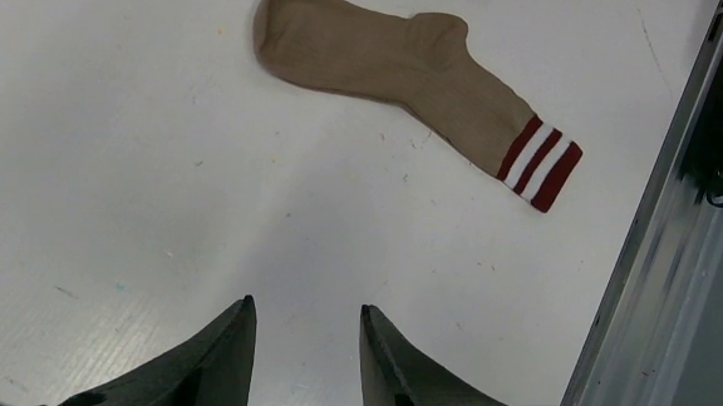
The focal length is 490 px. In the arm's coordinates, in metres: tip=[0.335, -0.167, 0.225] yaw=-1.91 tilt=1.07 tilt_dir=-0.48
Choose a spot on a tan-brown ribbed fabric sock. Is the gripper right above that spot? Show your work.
Tan-brown ribbed fabric sock: at (316, 40)
Going straight down, the gripper lands at: (246, 328)
Gap right in the image ≈ 0.044 m
Gap up in the image ≈ 0.227 m
Image right, in the arm's axes = (cos(yaw), sin(yaw)) = (cos(-1.91), sin(-1.91)) = (-0.333, -0.943)
Image up, in the arm's axes = (-sin(yaw), cos(yaw)) = (0.943, -0.333)
Move = gap right × image right + gap up × image up = 0.044 × (-0.333, -0.943) + 0.227 × (0.943, -0.333) = (0.199, -0.117) m
Target = tip + move = (0.335, -0.167) + (0.199, -0.117) = (0.534, -0.284) m
Length of the move = √(0.199² + (-0.117)²) = 0.231 m
Lined up (within 0.02 m)? 0.231 ≥ 0.02, so no
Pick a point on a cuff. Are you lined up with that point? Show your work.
Cuff: at (539, 162)
Going straight down, the gripper lands at: (246, 328)
Gap right in the image ≈ 0.248 m
Gap up in the image ≈ 0.149 m
Image right, in the arm's axes = (cos(yaw), sin(yaw)) = (cos(-1.91), sin(-1.91)) = (-0.333, -0.943)
Image up, in the arm's axes = (-sin(yaw), cos(yaw)) = (0.943, -0.333)
Move = gap right × image right + gap up × image up = 0.248 × (-0.333, -0.943) + 0.149 × (0.943, -0.333) = (0.058, -0.283) m
Target = tip + move = (0.335, -0.167) + (0.058, -0.283) = (0.393, -0.450) m
Length of the move = √(0.058² + (-0.283)²) = 0.289 m
Lined up (within 0.02 m)? 0.289 ≥ 0.02, so no
